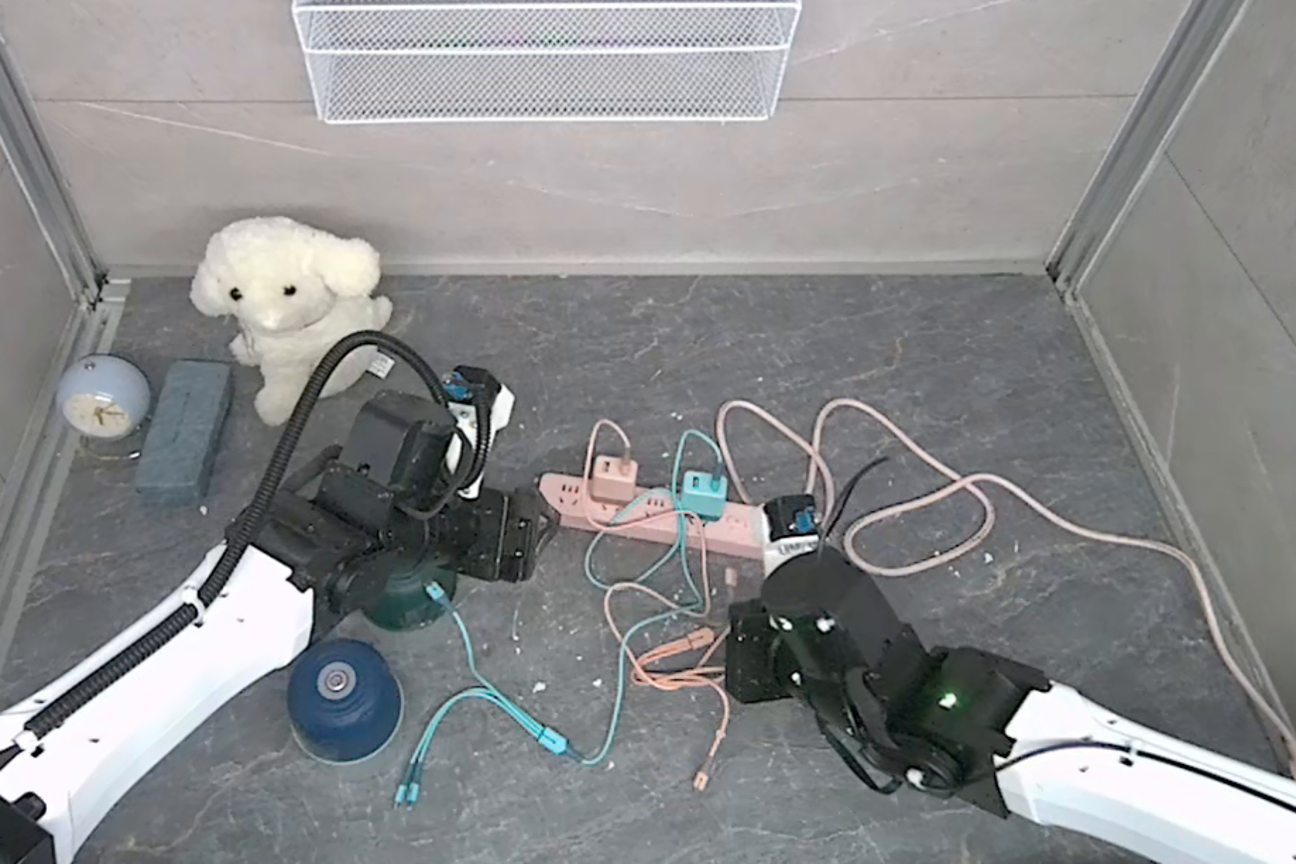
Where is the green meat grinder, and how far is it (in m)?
(397, 599), 0.846 m
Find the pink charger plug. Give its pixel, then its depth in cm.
(614, 479), 96.8 cm
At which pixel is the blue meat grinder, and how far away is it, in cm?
(343, 702), 78.7 cm
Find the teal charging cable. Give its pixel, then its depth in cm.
(552, 741), 86.8 cm
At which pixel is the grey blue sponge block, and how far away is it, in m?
(187, 415), 1.064 m
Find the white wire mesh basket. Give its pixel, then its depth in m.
(445, 44), 0.956 m
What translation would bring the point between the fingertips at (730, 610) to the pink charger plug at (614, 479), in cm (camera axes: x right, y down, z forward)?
-8.4, -9.3, 12.4
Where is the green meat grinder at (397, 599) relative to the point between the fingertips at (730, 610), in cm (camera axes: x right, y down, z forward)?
-27.4, -0.9, 0.2
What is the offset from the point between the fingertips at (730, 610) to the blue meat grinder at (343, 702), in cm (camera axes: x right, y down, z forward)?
-30.7, 5.6, -5.8
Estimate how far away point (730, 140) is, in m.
1.130
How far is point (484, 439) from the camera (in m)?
0.694
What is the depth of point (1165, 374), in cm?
111.0
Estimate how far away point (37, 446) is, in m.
1.138
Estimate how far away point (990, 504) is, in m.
1.024
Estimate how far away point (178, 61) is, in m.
1.050
